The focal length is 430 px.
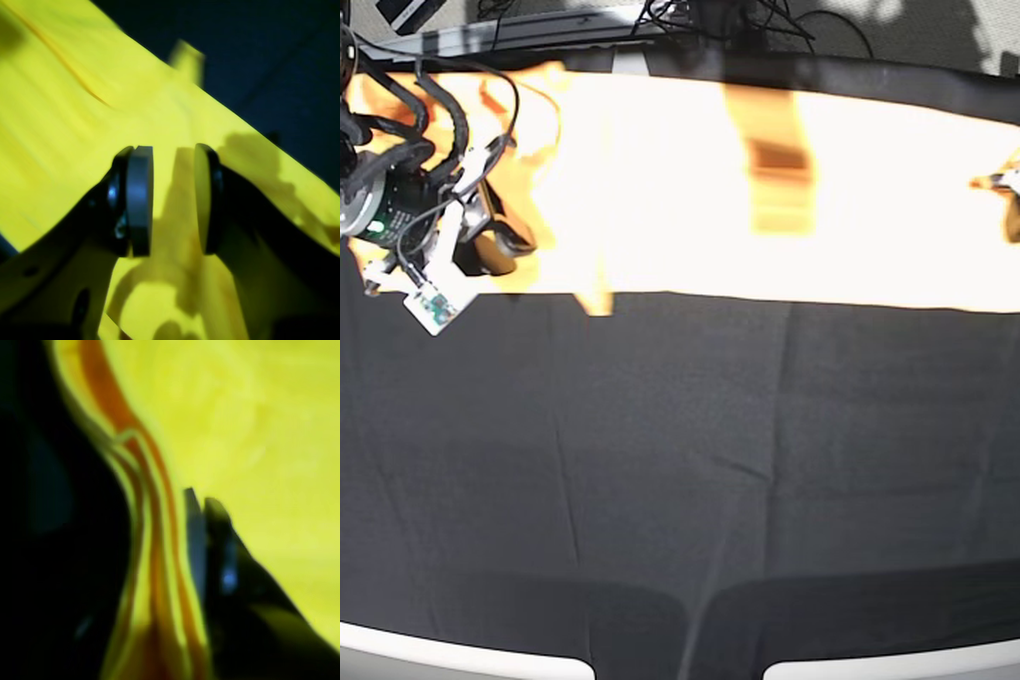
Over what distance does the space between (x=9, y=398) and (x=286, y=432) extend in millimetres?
79

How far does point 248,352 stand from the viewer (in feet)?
0.430

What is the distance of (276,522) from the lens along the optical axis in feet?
0.413

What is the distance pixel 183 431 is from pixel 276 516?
0.118 feet

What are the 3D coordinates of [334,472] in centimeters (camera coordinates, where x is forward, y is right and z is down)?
(13.1, 4.9, -1.1)

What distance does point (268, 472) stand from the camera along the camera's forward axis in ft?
0.418

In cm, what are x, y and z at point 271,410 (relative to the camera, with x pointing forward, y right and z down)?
(13.0, 3.0, -2.9)

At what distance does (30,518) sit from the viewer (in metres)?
0.116

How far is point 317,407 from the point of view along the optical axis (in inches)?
5.21

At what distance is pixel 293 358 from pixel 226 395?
2.4cm

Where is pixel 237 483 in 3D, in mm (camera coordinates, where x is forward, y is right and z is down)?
(125, 19, -7)

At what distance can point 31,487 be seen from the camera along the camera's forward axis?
0.117 metres

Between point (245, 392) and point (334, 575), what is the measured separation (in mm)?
60

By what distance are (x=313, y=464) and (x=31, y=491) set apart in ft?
0.266

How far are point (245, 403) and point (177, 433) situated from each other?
0.88 inches

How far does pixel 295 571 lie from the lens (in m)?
0.126

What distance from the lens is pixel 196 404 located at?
0.415 ft

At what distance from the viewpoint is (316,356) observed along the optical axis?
0.441ft
